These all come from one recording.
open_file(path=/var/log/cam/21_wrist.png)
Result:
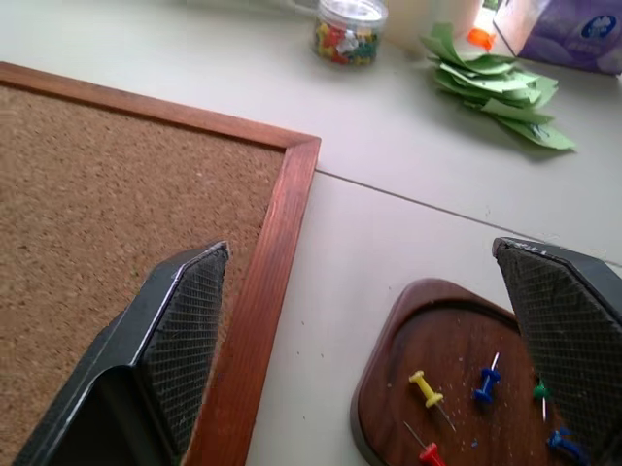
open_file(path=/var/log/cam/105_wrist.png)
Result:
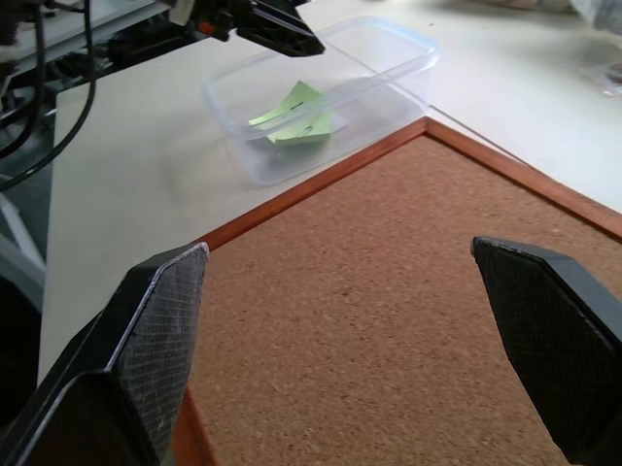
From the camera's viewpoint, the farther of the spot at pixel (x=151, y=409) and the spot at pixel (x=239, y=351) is the spot at pixel (x=239, y=351).
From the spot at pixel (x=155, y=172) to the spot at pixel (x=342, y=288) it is two hundred twenty-two millimetres.
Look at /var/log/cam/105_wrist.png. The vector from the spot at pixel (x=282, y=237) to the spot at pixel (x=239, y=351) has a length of ninety-two millimetres.
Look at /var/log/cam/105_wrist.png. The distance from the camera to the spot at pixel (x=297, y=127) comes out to three hundred forty-three millimetres.
